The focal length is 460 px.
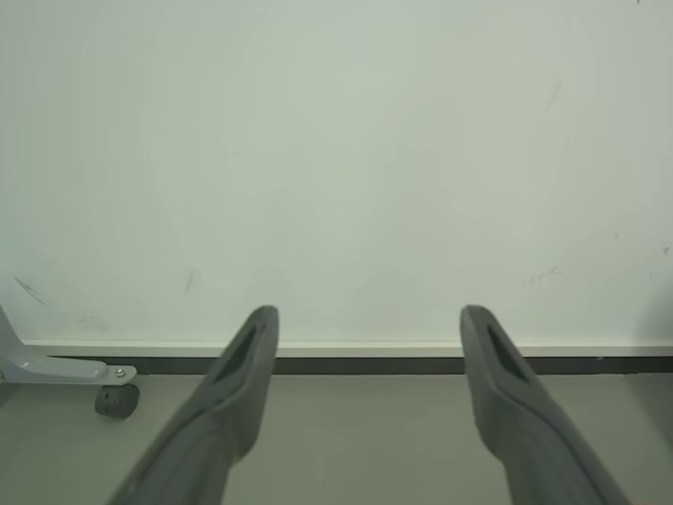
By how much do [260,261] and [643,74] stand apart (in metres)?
0.584

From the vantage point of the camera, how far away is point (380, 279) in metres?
0.723

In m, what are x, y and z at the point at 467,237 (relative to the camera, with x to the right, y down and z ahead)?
(0.201, -0.023, 0.688)

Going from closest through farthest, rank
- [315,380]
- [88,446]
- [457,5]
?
[457,5] → [88,446] → [315,380]

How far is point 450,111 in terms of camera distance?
616 millimetres

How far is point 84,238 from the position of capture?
0.706 meters

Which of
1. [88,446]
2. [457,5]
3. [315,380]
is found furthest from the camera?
[315,380]

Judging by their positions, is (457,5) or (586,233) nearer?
(457,5)

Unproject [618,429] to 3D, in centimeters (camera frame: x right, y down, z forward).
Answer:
(45.9, 28.4, 67.6)

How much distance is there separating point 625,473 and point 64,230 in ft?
2.961

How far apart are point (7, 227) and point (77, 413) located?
305 mm

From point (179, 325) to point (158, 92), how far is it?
0.358 m

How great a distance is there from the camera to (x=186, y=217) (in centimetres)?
68.8

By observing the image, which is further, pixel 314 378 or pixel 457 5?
pixel 314 378

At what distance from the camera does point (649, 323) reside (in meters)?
0.739

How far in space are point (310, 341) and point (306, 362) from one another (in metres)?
0.046

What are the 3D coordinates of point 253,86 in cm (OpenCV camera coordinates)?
(-10.3, -21.0, 61.3)

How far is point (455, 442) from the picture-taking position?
67.0cm

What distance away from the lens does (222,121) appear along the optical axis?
631mm

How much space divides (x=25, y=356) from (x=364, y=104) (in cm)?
63.1

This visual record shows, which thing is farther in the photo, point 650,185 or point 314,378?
point 314,378

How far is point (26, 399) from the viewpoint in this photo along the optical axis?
2.464ft

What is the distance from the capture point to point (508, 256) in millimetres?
697
